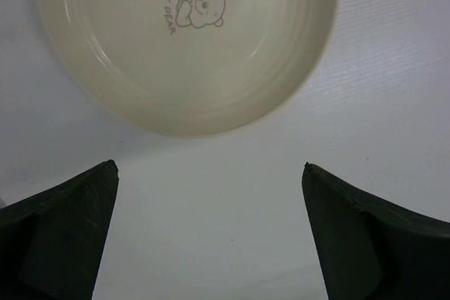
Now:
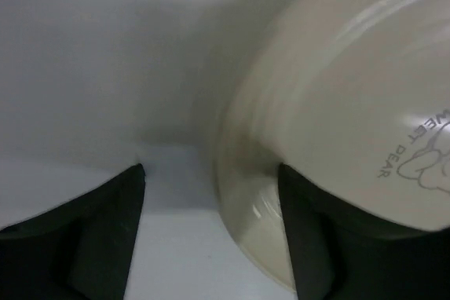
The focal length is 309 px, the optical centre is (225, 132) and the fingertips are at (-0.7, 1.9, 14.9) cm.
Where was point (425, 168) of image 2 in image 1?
[189, 14]
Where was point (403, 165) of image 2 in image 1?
[176, 19]
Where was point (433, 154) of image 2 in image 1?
[185, 3]
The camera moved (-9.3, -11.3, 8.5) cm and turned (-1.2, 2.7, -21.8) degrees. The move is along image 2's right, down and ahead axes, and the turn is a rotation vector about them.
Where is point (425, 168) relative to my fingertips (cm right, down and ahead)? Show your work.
Same point in image 1: (189, 14)
Lens distortion: small
Corrected for the turn = (189, 14) rotated by (1.2, -2.7, 21.8) degrees = (222, -1)
Parallax in x = 222 − 425 = -203 px
Pixels from centre = 222 − 225 = -3 px
Depth = (focal length × move right − pixels from centre × move ahead) / parallax = (309 × (-9.3) − (-3) × 8.5) / (-203) = (-2873.7 − (-25.5)) / (-203) = -2848.2 / (-203) = 14.0 cm
Right of the camera ≈ 9.2 cm
Down from the camera ≈ 1.7 cm
From the fingertips = (right, down, depth) − fingertips = (9.2, 1.7, 14.0) − (-0.7, 1.9, 14.9) = (9.9, -0.2, -0.9) cm
Between the fingers? no
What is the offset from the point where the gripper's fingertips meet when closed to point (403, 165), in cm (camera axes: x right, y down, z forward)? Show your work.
Same point in image 1: (176, 19)
Lens distortion: small
Corrected for the turn = (176, 19) rotated by (1.2, -2.7, 21.8) degrees = (208, -2)
Parallax in x = 208 − 403 = -195 px
Pixels from centre = 208 − 225 = -17 px
Depth = (focal length × move right − pixels from centre × move ahead) / parallax = (309 × (-9.3) − (-17) × 8.5) / (-195) = (-2873.7 − (-144.5)) / (-195) = -2729.2 / (-195) = 14.0 cm
Right of the camera = (x − centre x) × depth / focal length = (403 − 225) × 14.0 / 309 = 8.1 cm
Down from the camera = (y − centre y) × depth / focal length = (165 − 132) × 14.0 / 309 = 1.5 cm
From the fingertips = (right, down, depth) − fingertips = (8.1, 1.5, 14.0) − (-0.7, 1.9, 14.9) = (8.8, -0.4, -0.9) cm
Between the fingers? no
